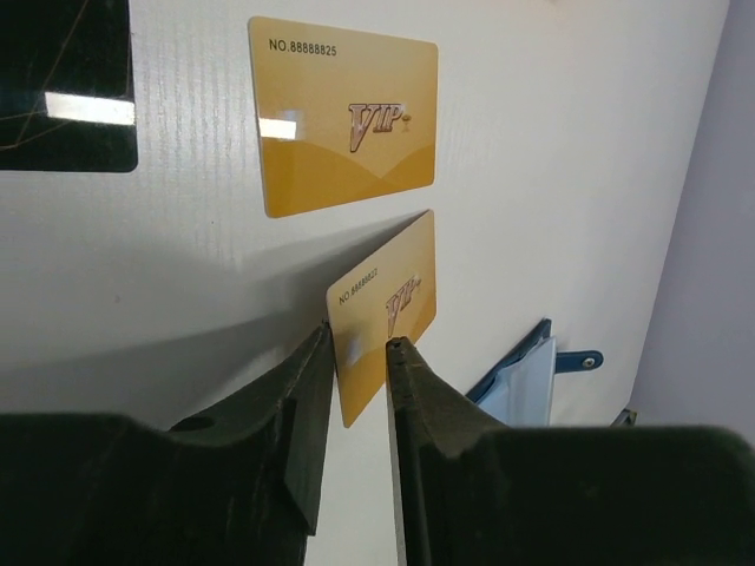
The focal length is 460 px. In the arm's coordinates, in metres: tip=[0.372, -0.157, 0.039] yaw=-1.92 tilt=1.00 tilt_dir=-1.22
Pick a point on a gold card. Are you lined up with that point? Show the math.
Gold card: pixel (347, 99)
Going straight down, the gripper lands at: (343, 340)
Gap right in the picture ~ 0.016 m
Gap up in the picture ~ 0.076 m
Picture right, in the arm's axes = (cos(yaw), sin(yaw)) = (cos(-1.92), sin(-1.92)) = (-0.342, -0.940)
Picture up, in the arm's axes = (-sin(yaw), cos(yaw)) = (0.940, -0.342)
Move = gap right * picture right + gap up * picture up = 0.016 * (-0.342, -0.940) + 0.076 * (0.940, -0.342) = (0.066, -0.041) m
Target = tip + move = (0.372, -0.157) + (0.066, -0.041) = (0.438, -0.198) m
Distance to move = sqrt(0.066**2 + (-0.041)**2) = 0.078 m
Lined up (within 0.02 m)? 0.078 >= 0.02, so no
